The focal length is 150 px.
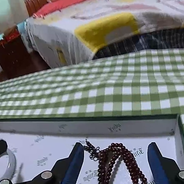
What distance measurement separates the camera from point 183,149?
11.7 centimetres

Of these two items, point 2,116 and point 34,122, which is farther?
point 2,116

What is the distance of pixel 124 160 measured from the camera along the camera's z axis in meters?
0.151

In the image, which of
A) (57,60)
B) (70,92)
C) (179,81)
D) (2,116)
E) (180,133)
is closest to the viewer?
(180,133)

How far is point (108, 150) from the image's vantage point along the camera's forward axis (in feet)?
0.541

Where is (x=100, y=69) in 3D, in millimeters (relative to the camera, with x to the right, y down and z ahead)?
(18, -54, 353)

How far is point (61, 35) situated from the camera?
0.509 m

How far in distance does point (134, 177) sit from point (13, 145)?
0.681 ft

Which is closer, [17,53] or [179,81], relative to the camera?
[179,81]

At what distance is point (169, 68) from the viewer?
29.1 cm

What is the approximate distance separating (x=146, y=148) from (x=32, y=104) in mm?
251

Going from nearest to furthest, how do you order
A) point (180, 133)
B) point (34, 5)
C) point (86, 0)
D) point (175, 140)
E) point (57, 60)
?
point (180, 133) < point (175, 140) < point (57, 60) < point (86, 0) < point (34, 5)

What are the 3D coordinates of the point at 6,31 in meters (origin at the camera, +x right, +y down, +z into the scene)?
(-1.236, -0.872, 1.746)

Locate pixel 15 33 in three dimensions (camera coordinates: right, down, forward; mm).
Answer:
(-1079, -819, 1773)

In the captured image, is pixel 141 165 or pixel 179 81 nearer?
pixel 141 165

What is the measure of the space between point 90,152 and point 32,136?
113 mm

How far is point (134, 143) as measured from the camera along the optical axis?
0.554ft

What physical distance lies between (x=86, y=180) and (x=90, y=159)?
1.09 inches

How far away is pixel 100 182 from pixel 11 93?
353 mm

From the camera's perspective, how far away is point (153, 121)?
15.6cm

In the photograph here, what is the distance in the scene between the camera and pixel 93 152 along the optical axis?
17.5 cm

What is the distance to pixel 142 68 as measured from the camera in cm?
31.1

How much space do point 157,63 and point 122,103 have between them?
0.157 meters
